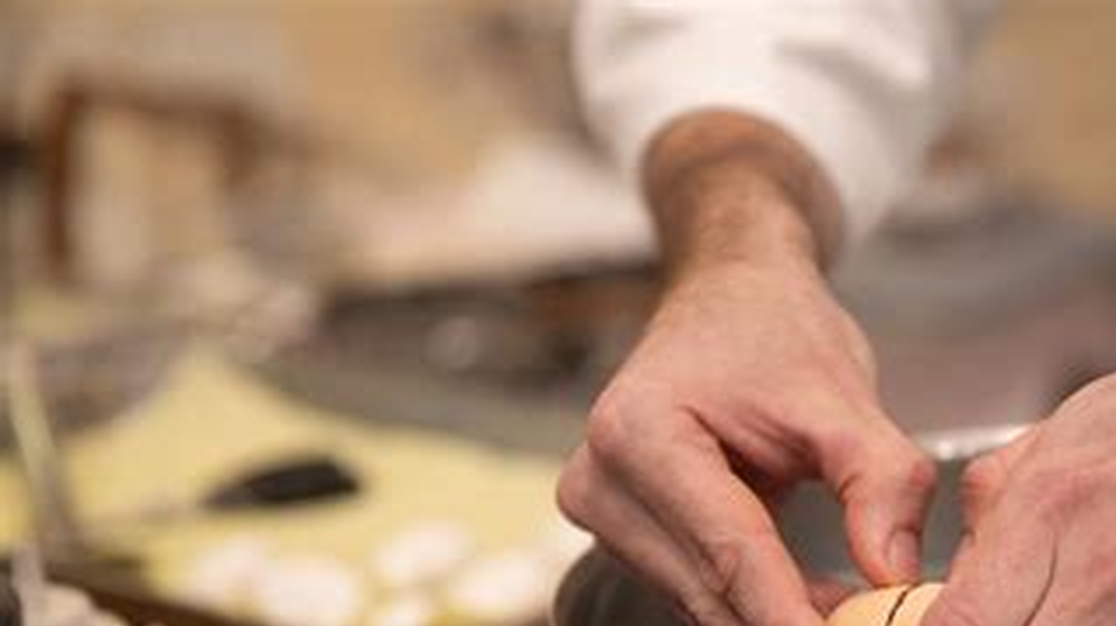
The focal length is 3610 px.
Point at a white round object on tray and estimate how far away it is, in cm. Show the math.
Position in the image: (309, 596)
Endpoints: (253, 589), (362, 603)
Span in pixels = sqrt((362 - 253)**2 + (603 - 589)**2) = 110 px
True span ~ 5.5 cm
Distance from the camera = focal length * true span / span in pixels = 3610 * 5.5 / 110 = 180.5 cm
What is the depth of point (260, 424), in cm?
220.8
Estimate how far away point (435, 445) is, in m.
2.121
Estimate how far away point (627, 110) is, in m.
1.625
